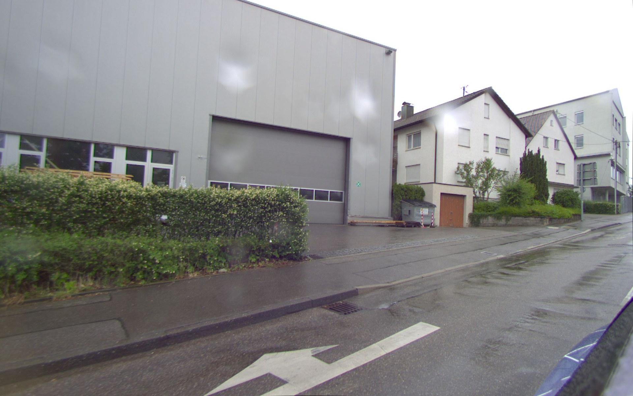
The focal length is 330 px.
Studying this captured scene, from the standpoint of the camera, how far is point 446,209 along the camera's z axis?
70.8 ft

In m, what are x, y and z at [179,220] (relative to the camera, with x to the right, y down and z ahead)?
(-2.63, 0.50, 6.50)

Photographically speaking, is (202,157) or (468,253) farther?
(202,157)

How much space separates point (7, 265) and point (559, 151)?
159 feet

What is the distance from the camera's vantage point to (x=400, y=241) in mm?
10944

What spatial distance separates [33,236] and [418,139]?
27038mm

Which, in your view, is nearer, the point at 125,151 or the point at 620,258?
the point at 620,258

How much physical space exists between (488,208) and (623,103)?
45.7 m

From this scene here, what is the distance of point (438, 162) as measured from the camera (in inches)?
996

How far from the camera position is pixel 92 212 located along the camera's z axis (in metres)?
5.95

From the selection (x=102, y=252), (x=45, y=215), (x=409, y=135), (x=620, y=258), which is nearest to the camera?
(x=102, y=252)

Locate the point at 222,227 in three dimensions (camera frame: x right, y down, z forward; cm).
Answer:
(-185, 66, 674)

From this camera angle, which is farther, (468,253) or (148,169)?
(148,169)

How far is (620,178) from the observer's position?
153ft

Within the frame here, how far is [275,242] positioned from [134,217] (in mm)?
2808

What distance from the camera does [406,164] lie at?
1125 inches

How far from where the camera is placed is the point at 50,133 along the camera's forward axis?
43.6ft

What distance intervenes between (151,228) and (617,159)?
191ft

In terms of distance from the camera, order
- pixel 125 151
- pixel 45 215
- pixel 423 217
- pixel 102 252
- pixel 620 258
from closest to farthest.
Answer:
pixel 102 252, pixel 45 215, pixel 620 258, pixel 125 151, pixel 423 217

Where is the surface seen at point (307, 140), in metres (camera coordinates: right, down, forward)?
(-0.26, -2.96, 18.67)

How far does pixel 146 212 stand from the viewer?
622 cm

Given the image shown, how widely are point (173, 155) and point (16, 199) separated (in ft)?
32.7

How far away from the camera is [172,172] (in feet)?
50.1
